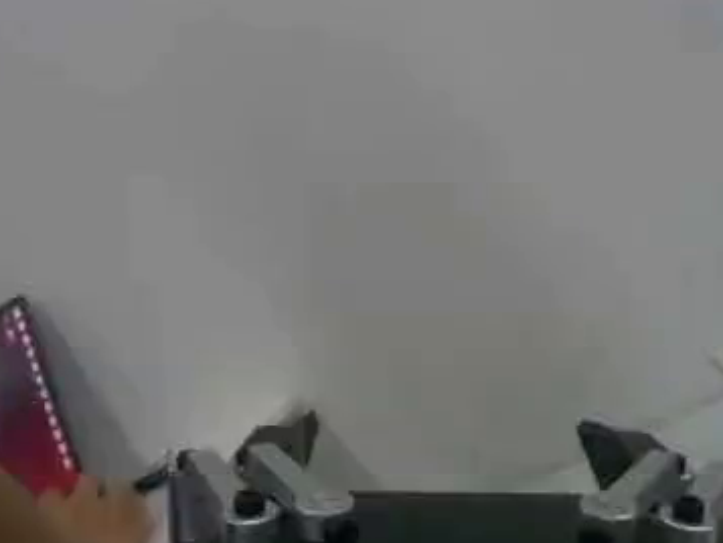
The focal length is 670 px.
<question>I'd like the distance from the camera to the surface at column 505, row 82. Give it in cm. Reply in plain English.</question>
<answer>About 64.2 centimeters.</answer>
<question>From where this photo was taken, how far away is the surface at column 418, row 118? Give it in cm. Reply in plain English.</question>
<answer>67.4 centimeters from the camera.</answer>
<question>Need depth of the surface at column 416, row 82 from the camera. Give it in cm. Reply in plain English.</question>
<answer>I'd say 66.7 centimeters.</answer>
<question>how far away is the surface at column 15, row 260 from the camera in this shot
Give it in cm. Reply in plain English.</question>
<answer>84.9 centimeters.</answer>
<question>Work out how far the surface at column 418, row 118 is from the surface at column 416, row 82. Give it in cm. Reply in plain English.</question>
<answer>Roughly 3.6 centimeters in a straight line.</answer>
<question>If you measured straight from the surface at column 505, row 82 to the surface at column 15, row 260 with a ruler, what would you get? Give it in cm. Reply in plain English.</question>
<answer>About 62.0 centimeters apart.</answer>
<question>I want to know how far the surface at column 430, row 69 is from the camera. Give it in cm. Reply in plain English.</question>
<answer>About 66.0 centimeters.</answer>
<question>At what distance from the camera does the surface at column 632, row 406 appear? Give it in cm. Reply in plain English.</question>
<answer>The surface at column 632, row 406 sits about 66.6 centimeters away.</answer>
